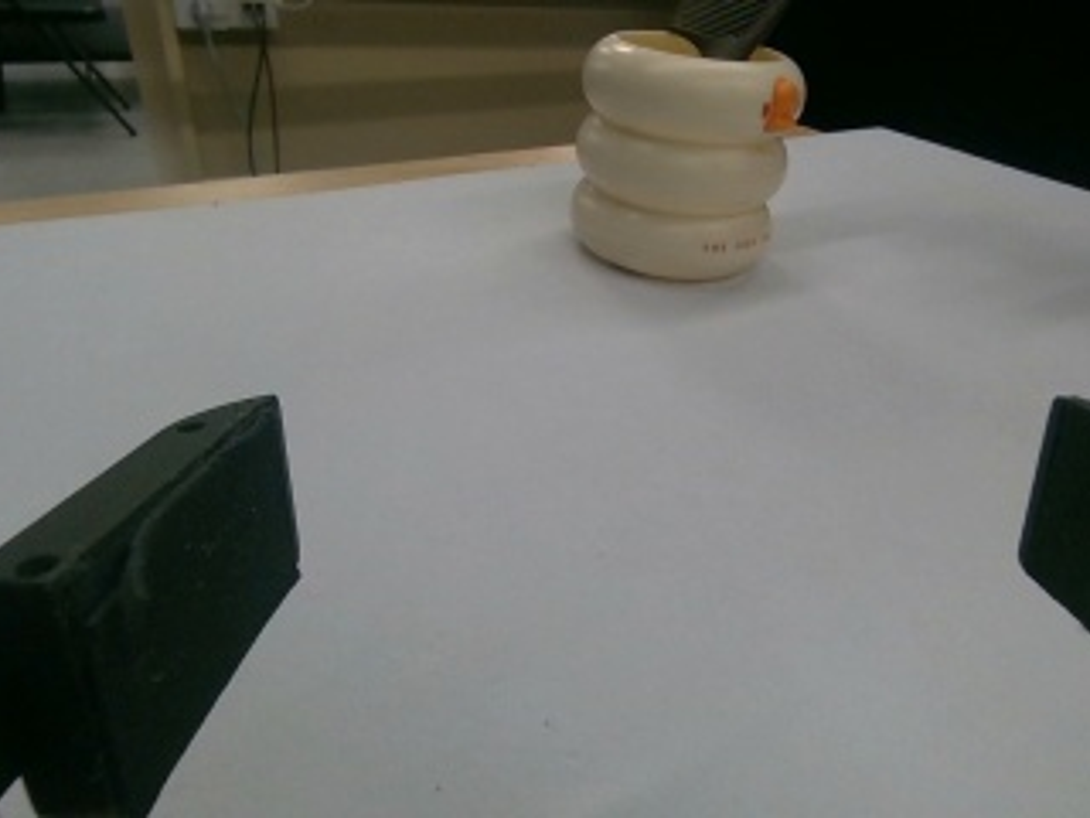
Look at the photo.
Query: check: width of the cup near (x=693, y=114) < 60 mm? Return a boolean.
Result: false
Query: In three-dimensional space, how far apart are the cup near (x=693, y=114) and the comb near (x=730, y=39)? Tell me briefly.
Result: I get 59 mm.
